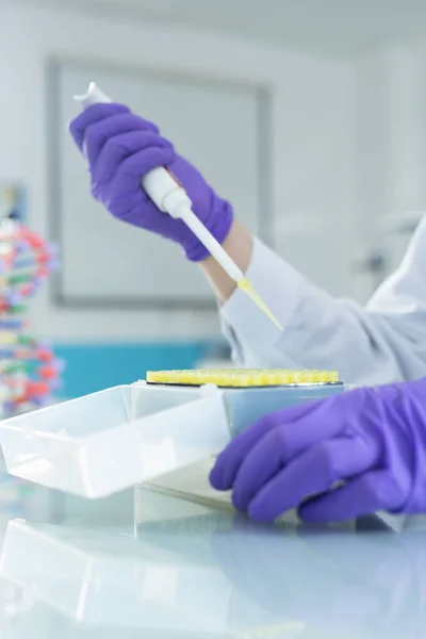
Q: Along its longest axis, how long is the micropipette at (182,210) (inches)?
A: about 10.6 inches
